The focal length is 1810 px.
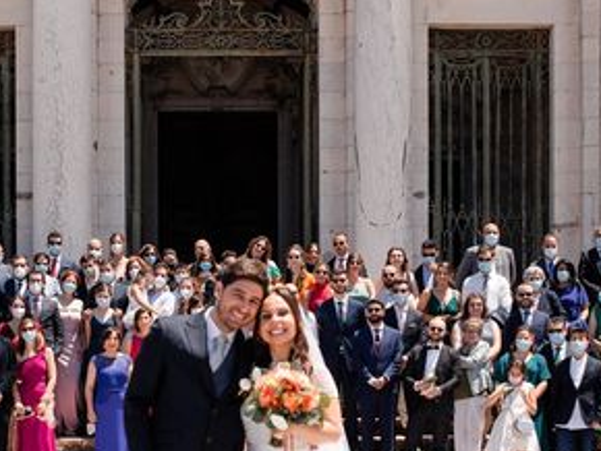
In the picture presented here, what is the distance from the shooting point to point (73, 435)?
1897 centimetres

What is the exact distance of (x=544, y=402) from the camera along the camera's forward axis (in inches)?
692

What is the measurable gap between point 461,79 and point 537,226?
7.37 ft

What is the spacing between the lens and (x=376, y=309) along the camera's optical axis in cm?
1778

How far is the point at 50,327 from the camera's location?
738 inches

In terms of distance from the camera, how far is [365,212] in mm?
23237

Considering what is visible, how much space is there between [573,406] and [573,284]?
2714 millimetres

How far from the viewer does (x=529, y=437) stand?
55.7ft

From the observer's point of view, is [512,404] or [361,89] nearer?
[512,404]

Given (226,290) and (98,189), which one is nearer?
(226,290)

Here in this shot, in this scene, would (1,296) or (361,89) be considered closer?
(1,296)

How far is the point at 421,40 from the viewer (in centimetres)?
2428

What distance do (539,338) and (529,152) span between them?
7114mm

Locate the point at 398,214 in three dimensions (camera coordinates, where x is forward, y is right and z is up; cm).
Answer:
(2322, 126, 14)

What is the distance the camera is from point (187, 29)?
2459 centimetres

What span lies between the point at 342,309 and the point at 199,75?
1162cm

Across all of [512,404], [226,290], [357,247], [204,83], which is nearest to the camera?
[226,290]

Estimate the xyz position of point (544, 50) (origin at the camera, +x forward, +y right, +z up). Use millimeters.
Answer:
(24773, 3296, 2369)

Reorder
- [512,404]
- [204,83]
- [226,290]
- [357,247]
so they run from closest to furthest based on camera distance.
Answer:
1. [226,290]
2. [512,404]
3. [357,247]
4. [204,83]

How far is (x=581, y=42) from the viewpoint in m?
24.4

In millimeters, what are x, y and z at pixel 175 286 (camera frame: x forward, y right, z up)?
(19543, -1359, -662)

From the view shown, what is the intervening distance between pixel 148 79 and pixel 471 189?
6.70m

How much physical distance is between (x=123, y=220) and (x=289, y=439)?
56.5 feet
